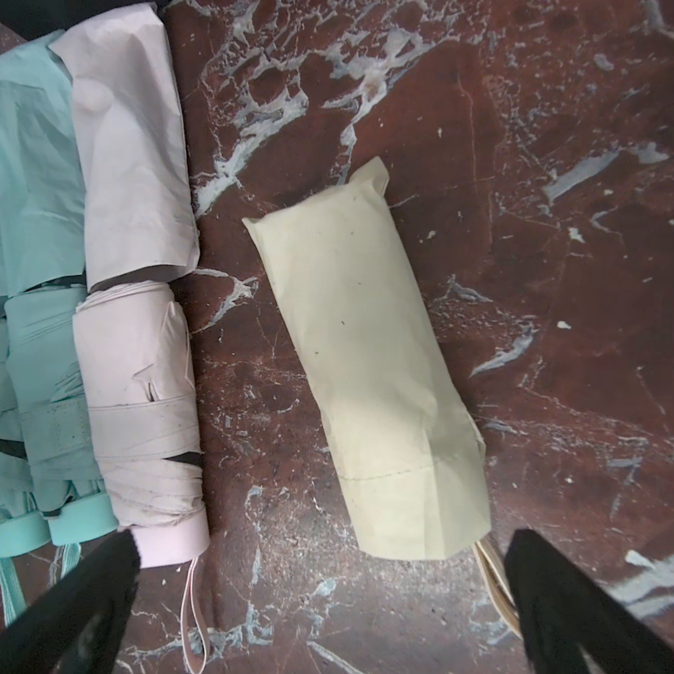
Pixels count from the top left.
The beige sleeve seen at (373, 382) is located 8.1 cm from the end effector's fingertips.
